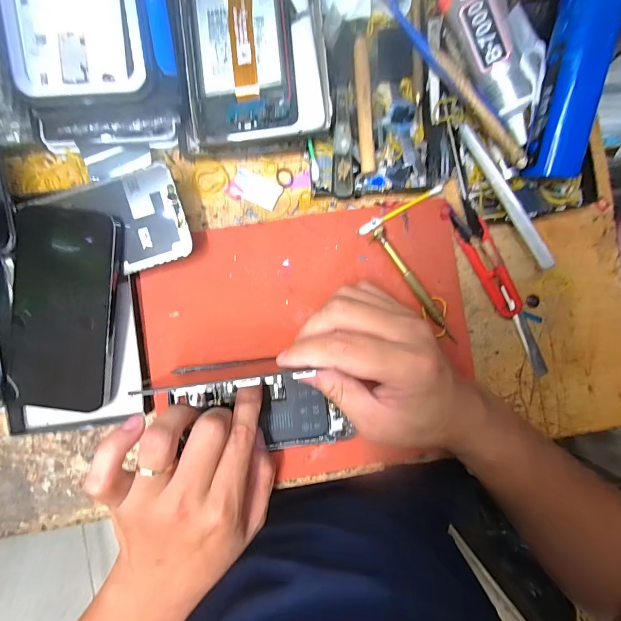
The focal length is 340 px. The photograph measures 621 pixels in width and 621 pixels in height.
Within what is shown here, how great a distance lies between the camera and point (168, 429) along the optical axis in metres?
0.20

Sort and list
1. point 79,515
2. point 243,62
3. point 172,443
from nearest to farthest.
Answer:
point 172,443 < point 243,62 < point 79,515

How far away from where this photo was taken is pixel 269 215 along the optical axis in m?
0.28

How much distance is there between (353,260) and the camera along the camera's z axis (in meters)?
0.28

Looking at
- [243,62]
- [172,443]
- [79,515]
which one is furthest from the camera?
[79,515]

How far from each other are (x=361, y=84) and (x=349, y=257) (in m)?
0.13

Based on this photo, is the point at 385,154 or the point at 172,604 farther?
the point at 385,154

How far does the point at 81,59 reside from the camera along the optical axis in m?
0.23

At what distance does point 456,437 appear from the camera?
0.22 metres

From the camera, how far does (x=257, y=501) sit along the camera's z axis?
24.1 centimetres

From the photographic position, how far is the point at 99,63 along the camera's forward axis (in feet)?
0.76

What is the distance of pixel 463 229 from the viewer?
279 mm

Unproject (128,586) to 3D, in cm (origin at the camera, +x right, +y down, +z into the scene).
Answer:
(-11.5, 17.5, 21.8)

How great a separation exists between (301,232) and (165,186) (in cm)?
10.4

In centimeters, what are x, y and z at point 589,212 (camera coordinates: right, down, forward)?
(23.5, -8.3, 28.9)

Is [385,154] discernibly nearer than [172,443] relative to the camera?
No

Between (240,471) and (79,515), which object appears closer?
(240,471)

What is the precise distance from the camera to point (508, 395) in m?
0.29

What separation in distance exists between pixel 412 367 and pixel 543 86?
0.774 feet

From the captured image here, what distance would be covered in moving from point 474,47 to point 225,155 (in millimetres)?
203

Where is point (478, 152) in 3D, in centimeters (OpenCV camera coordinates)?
(13.2, -12.5, 27.1)

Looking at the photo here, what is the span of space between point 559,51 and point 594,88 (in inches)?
1.37
